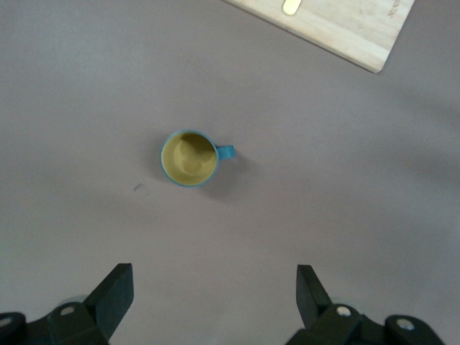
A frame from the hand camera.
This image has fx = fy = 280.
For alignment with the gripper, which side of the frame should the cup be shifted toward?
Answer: right
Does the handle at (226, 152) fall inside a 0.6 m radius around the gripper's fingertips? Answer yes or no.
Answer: Yes.
